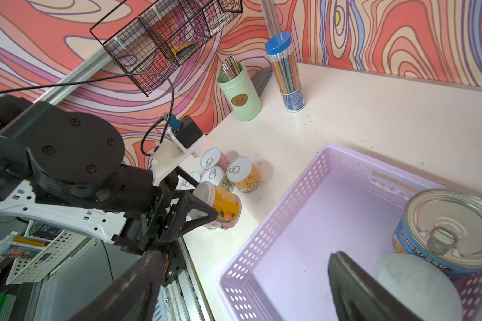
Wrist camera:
Q: What's the straight-line gap from fingertip to the small can at column 417, row 289? In mm, please. Roughly is fine.
A: 248
